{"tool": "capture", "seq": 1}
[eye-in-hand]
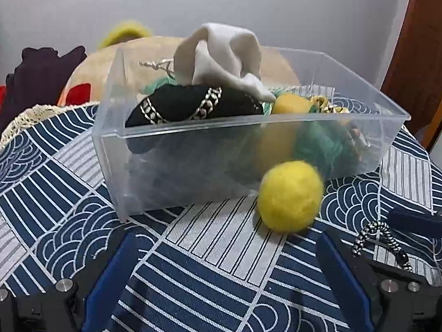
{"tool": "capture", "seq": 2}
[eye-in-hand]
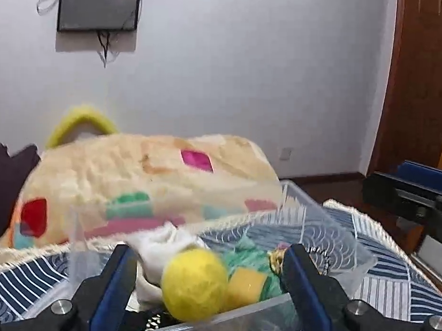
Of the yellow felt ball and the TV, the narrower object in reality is the yellow felt ball.
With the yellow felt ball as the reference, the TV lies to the left in the picture.
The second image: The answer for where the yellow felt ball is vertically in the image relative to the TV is down.
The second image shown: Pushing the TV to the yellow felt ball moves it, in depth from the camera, closer
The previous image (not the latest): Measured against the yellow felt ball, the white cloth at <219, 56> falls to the left in the image.
